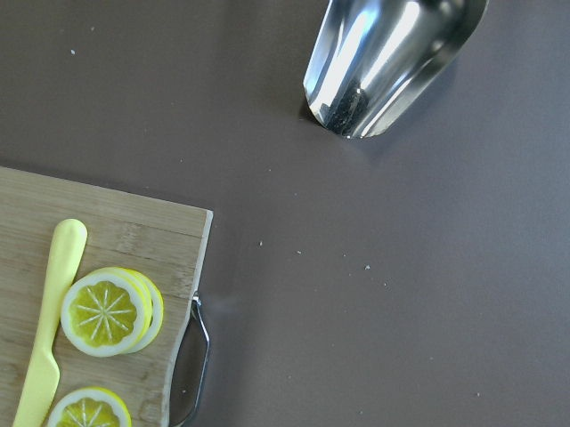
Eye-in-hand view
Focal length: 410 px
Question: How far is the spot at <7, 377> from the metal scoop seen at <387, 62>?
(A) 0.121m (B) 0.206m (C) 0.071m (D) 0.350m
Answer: (D)

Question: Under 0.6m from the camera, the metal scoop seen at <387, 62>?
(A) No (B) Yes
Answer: (B)

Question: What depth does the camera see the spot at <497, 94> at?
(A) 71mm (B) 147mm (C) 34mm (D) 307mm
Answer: (D)

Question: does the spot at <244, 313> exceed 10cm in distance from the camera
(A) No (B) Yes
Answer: (B)

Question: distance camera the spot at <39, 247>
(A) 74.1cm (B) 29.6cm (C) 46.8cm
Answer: (B)

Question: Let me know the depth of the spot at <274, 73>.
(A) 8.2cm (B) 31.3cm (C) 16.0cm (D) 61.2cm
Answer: (B)

